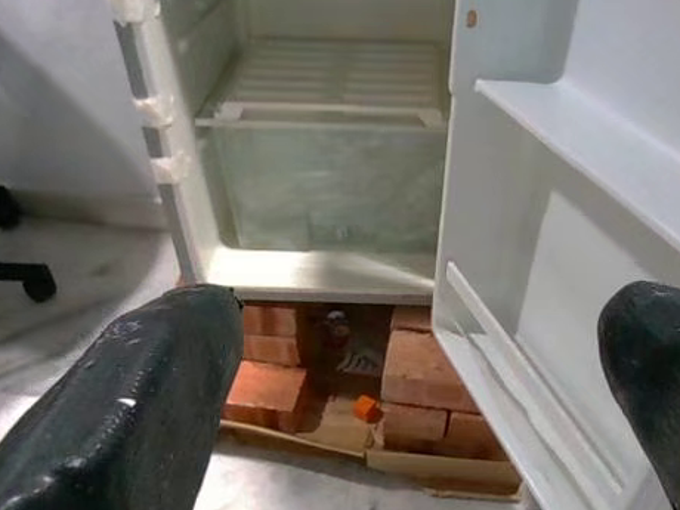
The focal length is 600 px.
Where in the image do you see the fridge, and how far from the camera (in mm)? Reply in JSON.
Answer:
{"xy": [314, 169], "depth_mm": 862}

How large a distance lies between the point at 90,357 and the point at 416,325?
0.827 meters

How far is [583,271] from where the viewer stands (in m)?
0.514

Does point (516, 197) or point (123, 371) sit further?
point (516, 197)

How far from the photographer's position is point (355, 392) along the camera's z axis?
100.5cm

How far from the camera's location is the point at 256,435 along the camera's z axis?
92.0 centimetres

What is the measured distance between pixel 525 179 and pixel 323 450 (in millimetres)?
542

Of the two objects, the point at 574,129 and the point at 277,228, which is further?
the point at 277,228

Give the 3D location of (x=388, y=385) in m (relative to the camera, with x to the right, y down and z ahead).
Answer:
(0.067, 0.182, 0.831)

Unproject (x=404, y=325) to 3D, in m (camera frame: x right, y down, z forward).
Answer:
(0.095, 0.106, 0.883)

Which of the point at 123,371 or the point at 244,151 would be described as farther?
the point at 244,151

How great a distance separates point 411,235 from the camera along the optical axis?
3.008 feet

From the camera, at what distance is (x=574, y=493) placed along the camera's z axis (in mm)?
519

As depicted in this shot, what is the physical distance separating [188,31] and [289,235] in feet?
1.026

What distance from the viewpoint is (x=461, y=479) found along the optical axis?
859 mm

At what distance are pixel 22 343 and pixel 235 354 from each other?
1184 mm

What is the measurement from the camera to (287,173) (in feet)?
2.855

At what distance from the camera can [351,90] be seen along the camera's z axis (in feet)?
2.754
